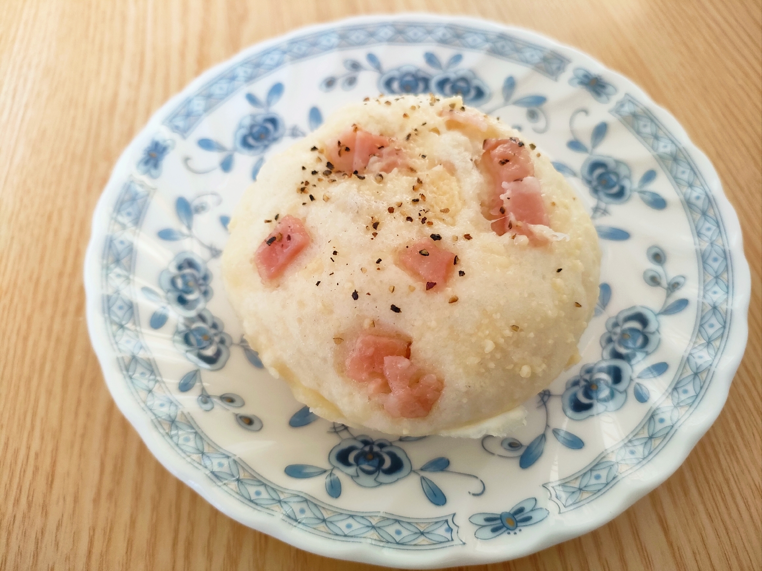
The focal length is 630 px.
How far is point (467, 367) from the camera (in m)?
0.148
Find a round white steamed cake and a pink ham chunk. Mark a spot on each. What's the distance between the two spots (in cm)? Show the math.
Round white steamed cake: pixel (363, 248), depth ≈ 15.4 cm
Pink ham chunk: pixel (513, 189), depth ≈ 15.9 cm
Offset across the image ≈ 4.1 cm
Depth offset = 15.9 − 15.4 = 0.5 cm
Distance = √(offset across the image² + depth offset²) = √(4.1² + 0.5²) = 4.1 cm
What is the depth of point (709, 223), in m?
0.185
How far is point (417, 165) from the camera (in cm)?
16.5
